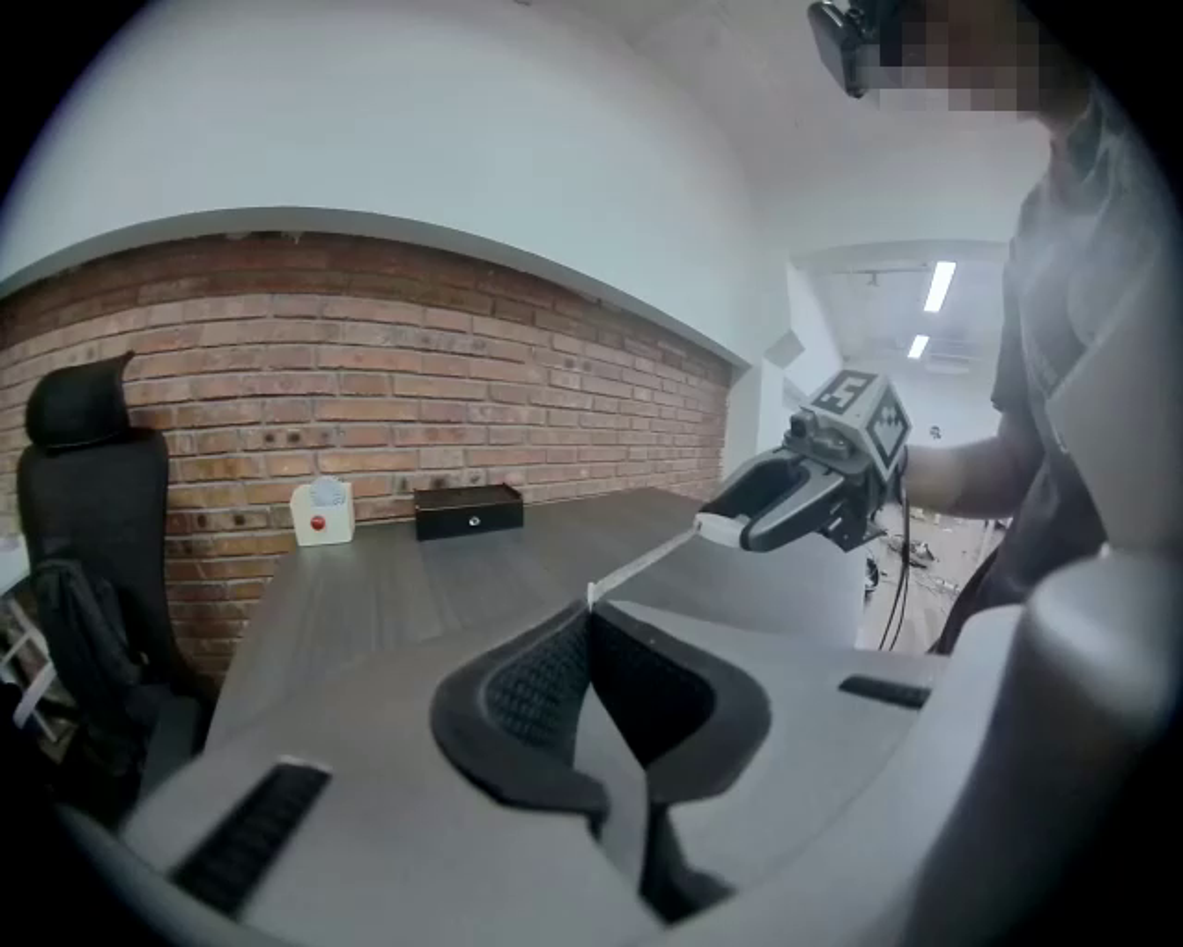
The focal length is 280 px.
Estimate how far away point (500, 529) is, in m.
0.637
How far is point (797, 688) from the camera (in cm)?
22.4
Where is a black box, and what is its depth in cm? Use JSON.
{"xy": [466, 511], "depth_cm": 58.3}
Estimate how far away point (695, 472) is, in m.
1.457
